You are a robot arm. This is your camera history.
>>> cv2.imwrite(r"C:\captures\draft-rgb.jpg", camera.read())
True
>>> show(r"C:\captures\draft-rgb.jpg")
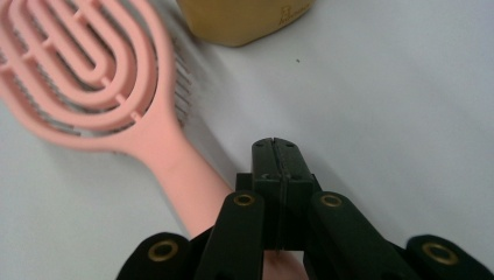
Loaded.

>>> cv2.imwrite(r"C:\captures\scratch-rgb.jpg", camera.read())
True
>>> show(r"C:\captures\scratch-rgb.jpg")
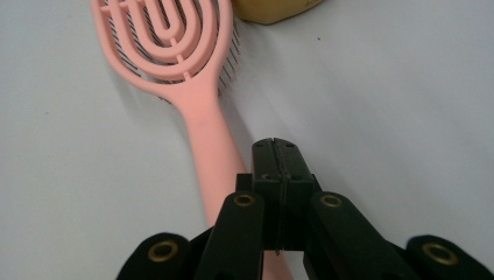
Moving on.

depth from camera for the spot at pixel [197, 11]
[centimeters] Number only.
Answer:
13.5
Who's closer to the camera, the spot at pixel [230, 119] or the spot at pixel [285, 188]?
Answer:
spot at pixel [285, 188]
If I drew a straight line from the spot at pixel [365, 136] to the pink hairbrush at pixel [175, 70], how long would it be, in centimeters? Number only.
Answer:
11.0
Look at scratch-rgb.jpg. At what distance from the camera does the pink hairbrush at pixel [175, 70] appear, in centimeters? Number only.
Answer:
12.9
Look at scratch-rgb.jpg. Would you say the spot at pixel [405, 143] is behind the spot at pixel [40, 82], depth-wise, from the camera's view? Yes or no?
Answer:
No
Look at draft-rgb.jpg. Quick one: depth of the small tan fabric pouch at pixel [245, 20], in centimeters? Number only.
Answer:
12.0
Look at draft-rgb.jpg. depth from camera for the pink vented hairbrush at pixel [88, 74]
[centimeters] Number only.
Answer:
10.5
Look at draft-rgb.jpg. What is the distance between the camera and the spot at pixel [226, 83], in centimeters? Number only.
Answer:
13.6
